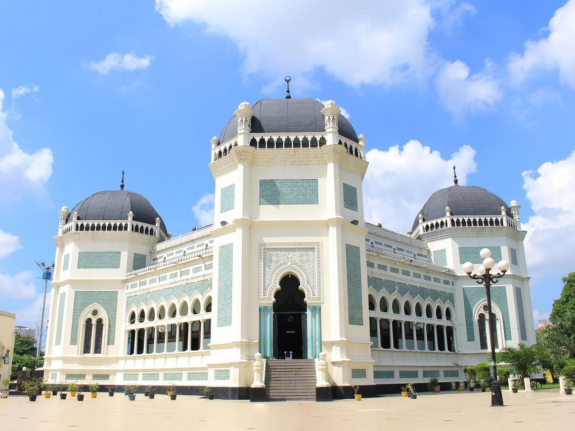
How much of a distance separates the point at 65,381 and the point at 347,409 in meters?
25.2

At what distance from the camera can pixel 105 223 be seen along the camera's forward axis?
128 feet

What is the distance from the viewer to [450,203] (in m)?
41.0

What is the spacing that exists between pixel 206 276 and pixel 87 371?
12286 mm

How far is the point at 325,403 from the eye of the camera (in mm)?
21018

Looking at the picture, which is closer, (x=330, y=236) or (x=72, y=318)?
(x=330, y=236)

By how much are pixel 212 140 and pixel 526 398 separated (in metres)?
20.6

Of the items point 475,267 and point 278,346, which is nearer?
point 278,346

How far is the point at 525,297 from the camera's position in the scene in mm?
39309

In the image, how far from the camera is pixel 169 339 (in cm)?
3365

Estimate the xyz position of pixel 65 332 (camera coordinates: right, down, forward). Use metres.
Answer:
(-15.72, 8.27, 36.73)

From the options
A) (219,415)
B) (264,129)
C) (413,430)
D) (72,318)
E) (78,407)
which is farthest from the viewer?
(72,318)

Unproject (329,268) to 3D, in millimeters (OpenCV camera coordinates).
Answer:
(2124, 2654, 25956)

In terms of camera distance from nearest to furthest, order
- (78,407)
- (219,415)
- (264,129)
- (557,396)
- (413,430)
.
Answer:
(413,430) < (219,415) < (78,407) < (557,396) < (264,129)

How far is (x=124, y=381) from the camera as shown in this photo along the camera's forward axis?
35.2 m

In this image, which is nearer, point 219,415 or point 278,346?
point 219,415

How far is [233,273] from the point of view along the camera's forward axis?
25.9 metres

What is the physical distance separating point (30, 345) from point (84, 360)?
42.5 meters

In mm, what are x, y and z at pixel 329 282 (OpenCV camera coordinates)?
(2092, 3327, 25878)

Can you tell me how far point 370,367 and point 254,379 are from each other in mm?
6246

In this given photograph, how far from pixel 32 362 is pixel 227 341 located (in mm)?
41377

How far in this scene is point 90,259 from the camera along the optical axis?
1508 inches

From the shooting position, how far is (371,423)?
12.8 meters
